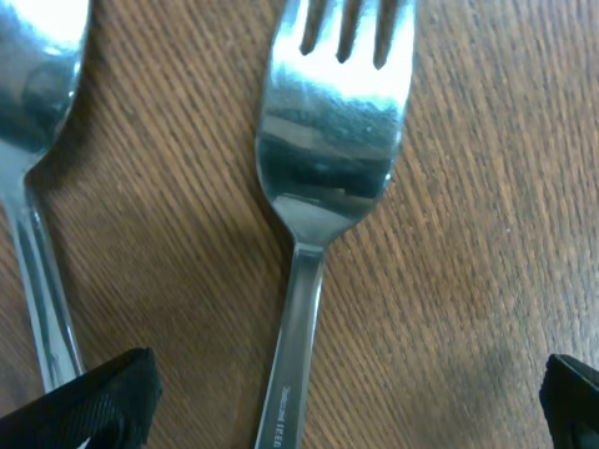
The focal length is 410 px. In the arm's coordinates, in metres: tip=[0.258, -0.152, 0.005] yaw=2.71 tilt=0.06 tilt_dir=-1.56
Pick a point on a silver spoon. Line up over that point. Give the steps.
Silver spoon: at (16, 36)
Where the gripper would land: (348, 331)
Gap right in the image ~ -0.063 m
Gap up in the image ~ 0.072 m
Image right, in the arm's axes = (cos(yaw), sin(yaw)) = (cos(2.71), sin(2.71)) = (-0.908, 0.418)
Image up, in the arm's axes = (-sin(yaw), cos(yaw)) = (-0.418, -0.908)
Move = gap right * image right + gap up * image up = -0.063 * (-0.908, 0.418) + 0.072 * (-0.418, -0.908) = (0.027, -0.092) m
Goal = tip + move = (0.258, -0.152) + (0.027, -0.092) = (0.285, -0.244) m
Length of the move = sqrt(0.027**2 + (-0.092)**2) = 0.096 m
Already lined up (within 0.02 m)? 0.096 >= 0.02, so no
